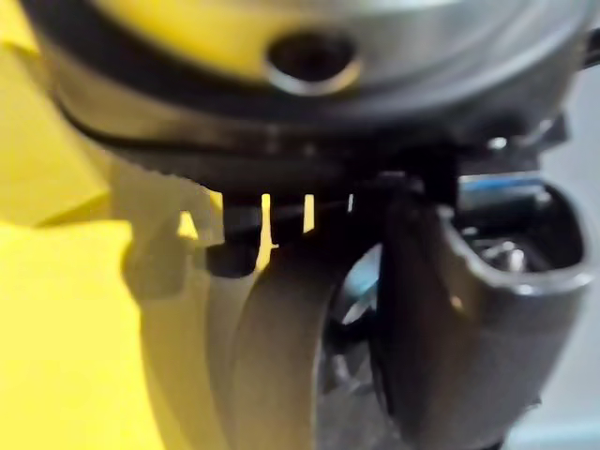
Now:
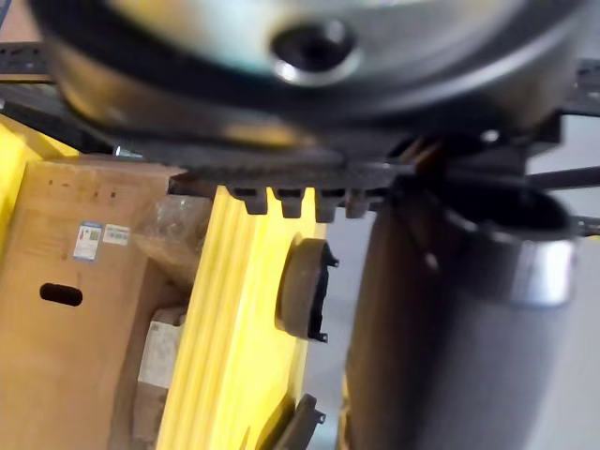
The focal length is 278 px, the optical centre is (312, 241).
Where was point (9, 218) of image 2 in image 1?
out of view
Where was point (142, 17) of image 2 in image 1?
moved
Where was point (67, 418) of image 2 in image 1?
out of view
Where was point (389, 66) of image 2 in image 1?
moved
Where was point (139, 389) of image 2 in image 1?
out of view
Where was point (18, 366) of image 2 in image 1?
out of view
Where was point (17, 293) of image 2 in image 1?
out of view
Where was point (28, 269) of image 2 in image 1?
out of view
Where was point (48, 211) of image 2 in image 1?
out of view
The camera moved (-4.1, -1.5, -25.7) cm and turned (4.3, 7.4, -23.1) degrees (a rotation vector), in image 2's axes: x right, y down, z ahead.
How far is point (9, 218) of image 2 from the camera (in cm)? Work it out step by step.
Same point in image 1: out of view, so can't triangulate
Estimated depth ≈ 49.5 cm
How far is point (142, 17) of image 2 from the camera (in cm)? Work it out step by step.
Same point in image 1: it moved, so can't triangulate
Estimated depth ≈ 3.8 cm
